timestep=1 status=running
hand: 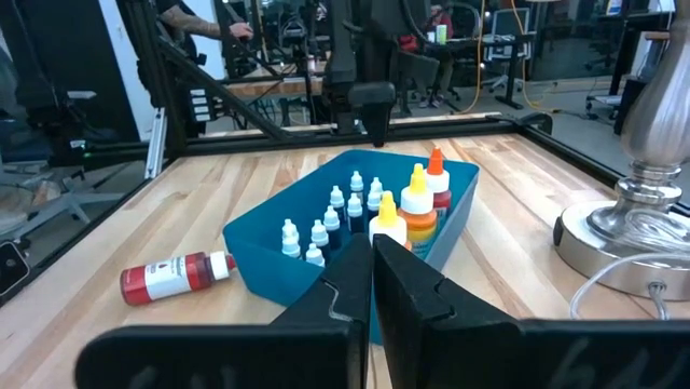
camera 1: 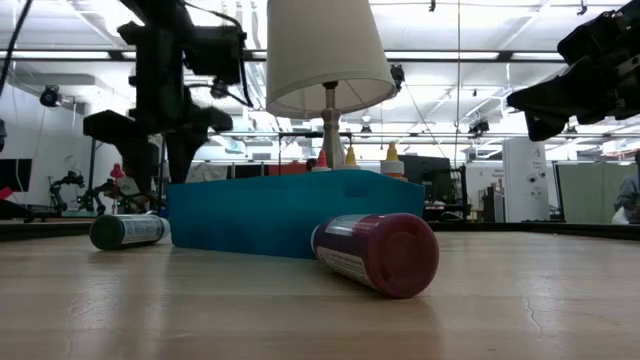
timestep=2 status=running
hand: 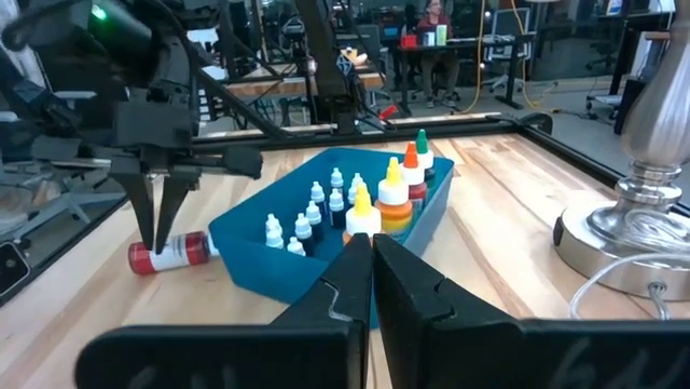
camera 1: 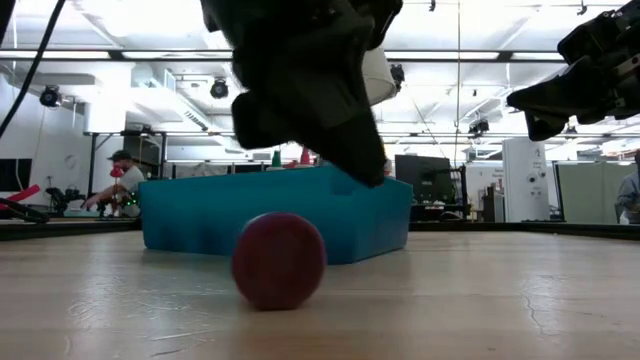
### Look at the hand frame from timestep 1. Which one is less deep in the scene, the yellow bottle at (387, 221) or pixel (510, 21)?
the yellow bottle at (387, 221)

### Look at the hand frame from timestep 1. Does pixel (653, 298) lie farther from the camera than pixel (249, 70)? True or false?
false

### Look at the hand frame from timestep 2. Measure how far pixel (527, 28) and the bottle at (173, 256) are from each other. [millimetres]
about 4266 millimetres

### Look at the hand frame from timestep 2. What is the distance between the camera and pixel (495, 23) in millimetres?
about 3522 millimetres

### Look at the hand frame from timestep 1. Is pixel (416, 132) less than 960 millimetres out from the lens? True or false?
true

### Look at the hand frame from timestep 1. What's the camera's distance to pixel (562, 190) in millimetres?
about 491 millimetres

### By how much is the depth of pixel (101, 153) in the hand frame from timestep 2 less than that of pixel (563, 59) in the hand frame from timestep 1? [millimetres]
3557 millimetres

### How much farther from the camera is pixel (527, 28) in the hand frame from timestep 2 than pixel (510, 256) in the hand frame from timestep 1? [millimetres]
3262 millimetres

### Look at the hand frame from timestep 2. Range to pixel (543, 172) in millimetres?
about 549 millimetres

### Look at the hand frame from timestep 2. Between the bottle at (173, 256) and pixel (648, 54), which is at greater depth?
pixel (648, 54)

